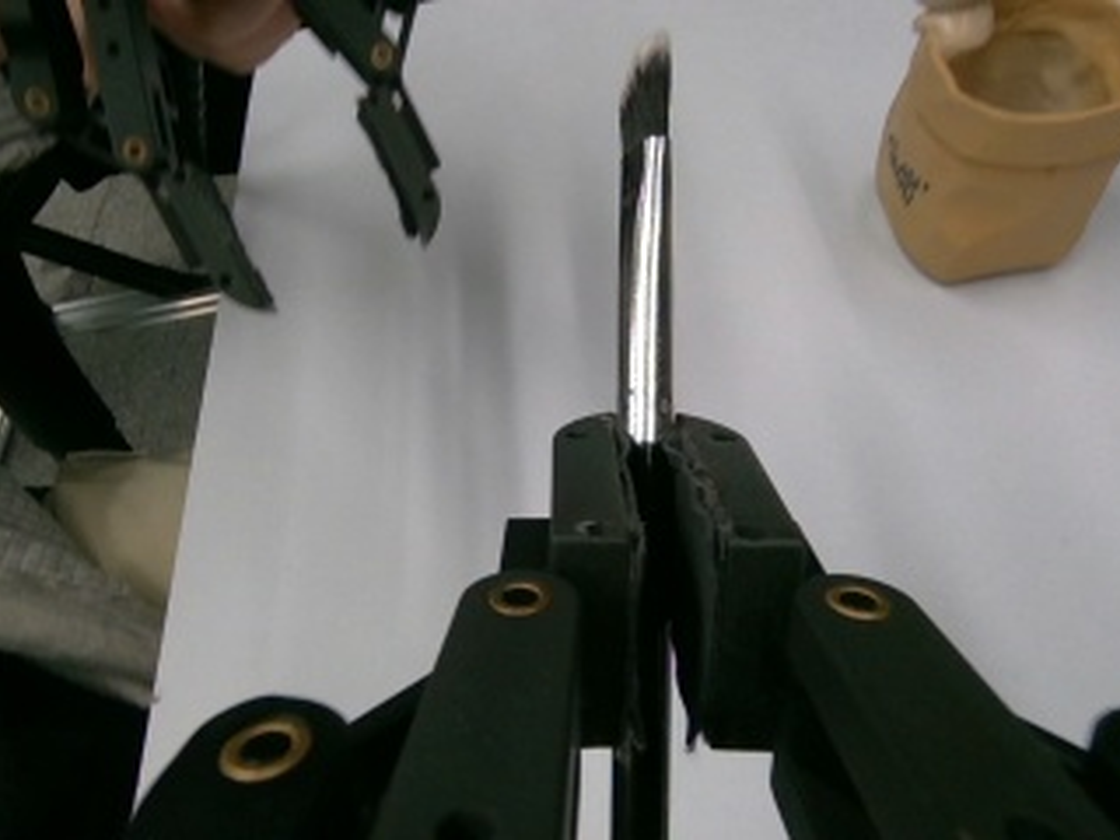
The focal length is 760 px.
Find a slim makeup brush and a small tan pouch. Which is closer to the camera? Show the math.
Slim makeup brush: pixel (645, 411), depth ≈ 10.0 cm
Small tan pouch: pixel (981, 162), depth ≈ 24.4 cm
Depths: 10.0 < 24.4
Closer: slim makeup brush
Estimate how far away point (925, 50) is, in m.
0.255
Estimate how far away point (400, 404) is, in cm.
30.7
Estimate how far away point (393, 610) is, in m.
0.259
